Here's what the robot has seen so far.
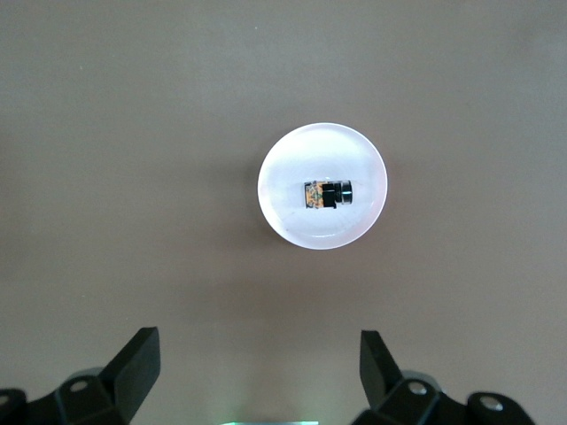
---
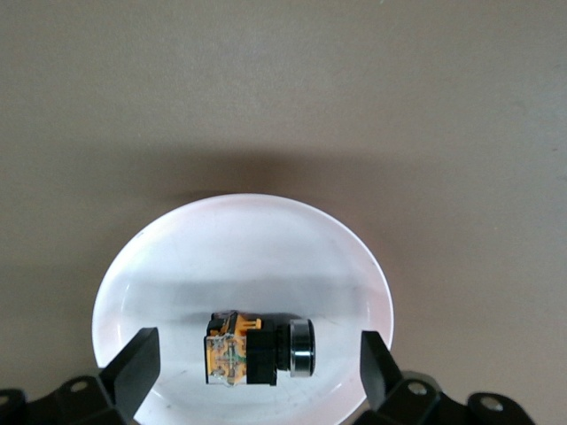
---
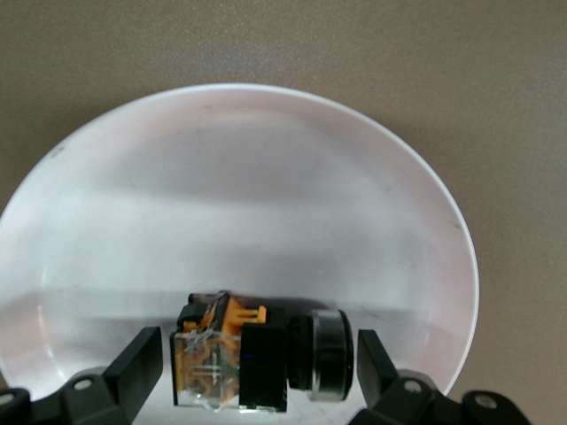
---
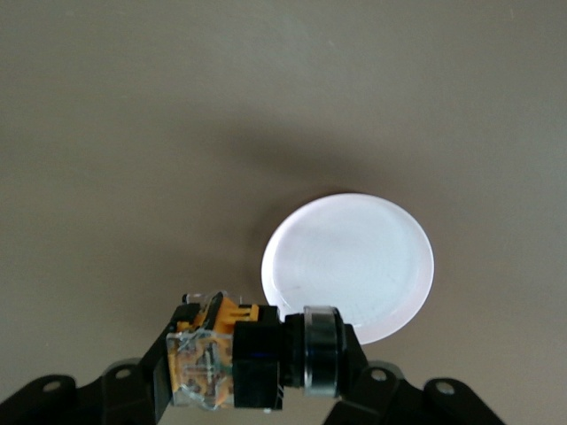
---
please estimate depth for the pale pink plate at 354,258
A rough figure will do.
15 inches.
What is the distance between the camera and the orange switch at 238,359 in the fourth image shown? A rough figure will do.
5 inches.
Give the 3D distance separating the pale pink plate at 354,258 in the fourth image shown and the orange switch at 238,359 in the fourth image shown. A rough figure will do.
11 inches.
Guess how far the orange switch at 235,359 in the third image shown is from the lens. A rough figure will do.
5 inches.
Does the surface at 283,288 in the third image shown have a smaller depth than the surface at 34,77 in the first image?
Yes.
